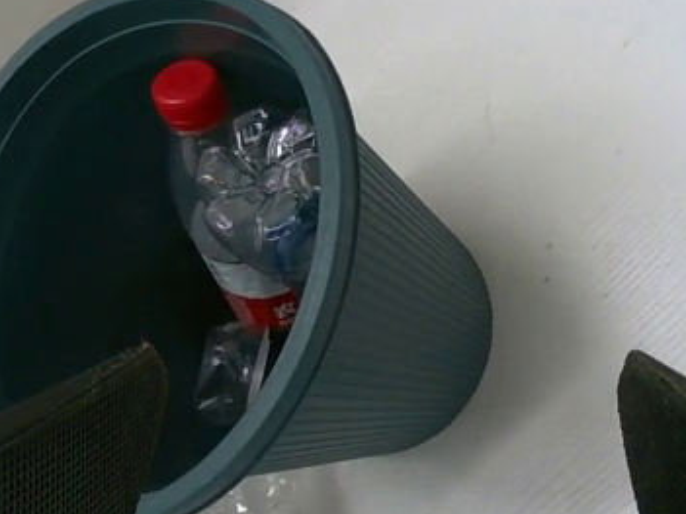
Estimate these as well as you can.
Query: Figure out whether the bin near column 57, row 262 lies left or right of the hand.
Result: Left.
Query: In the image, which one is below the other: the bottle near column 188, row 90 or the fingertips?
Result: The fingertips.
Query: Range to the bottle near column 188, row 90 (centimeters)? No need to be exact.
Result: 34 cm.
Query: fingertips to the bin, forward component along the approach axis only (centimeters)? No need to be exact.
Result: 18 cm.
